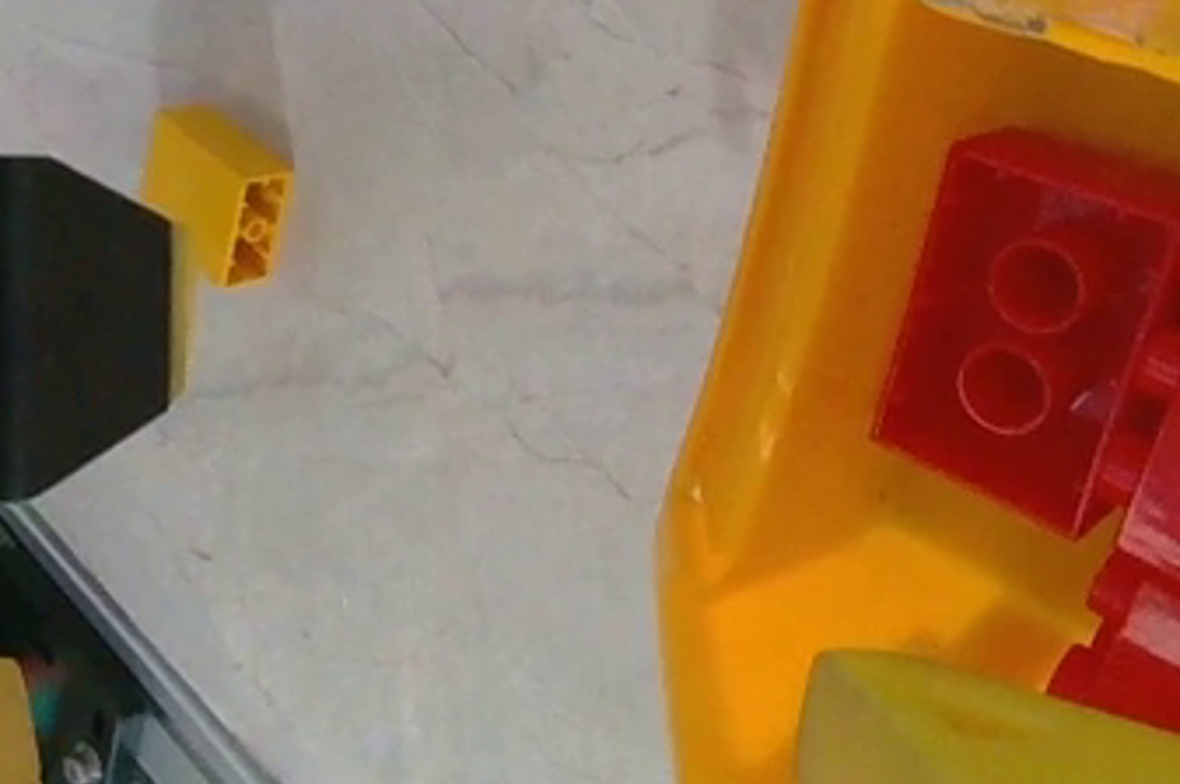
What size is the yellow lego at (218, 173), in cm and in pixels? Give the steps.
Actual size ≈ 3.8 cm
Edges: (199, 267), (230, 120)
Size in the image = √((230 − 199)² + (267 − 120)²) = 150 px
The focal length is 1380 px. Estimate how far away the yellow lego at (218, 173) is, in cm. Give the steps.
Depth = focal length × actual size ÷ size in the image = 1380 × 3.8 ÷ 150 = 35.0 cm
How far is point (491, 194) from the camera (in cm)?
29.0
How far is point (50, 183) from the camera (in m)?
0.236
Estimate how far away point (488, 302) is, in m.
0.295
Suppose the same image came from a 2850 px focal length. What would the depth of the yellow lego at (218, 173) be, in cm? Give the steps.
Depth = focal length × actual size ÷ size in the image = 2850 × 3.8 ÷ 150 = 72.2 cm
